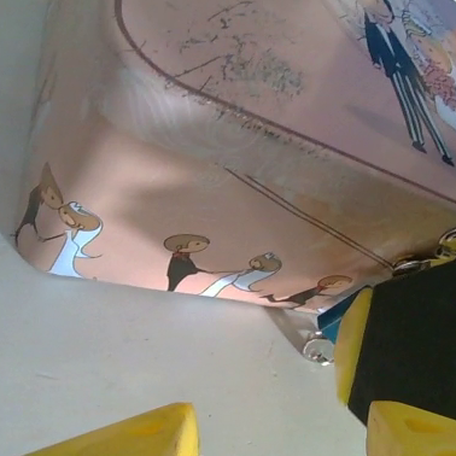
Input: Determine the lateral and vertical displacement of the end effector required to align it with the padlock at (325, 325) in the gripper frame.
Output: 18 mm right, then 39 mm down
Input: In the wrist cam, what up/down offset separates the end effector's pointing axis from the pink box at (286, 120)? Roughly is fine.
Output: 51 mm up
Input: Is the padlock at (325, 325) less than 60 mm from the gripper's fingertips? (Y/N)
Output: N
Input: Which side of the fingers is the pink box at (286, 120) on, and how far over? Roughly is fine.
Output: 1 mm right
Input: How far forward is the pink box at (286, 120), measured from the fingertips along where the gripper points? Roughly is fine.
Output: 46 mm
